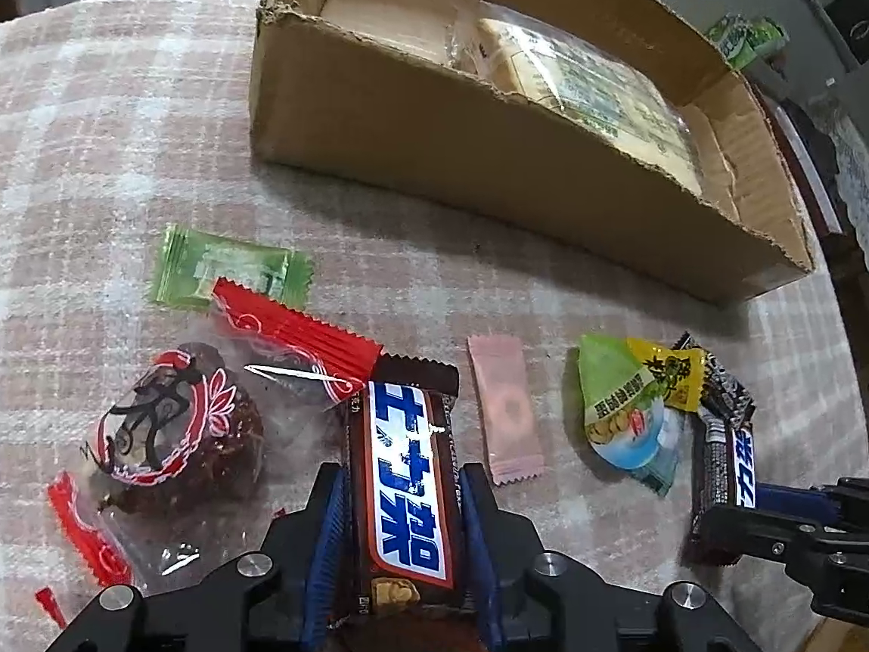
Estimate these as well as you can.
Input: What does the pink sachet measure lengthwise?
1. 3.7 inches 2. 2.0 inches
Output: 2
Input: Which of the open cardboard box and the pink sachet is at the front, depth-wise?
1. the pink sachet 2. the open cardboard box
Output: 2
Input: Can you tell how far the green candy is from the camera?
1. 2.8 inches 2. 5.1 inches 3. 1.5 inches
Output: 2
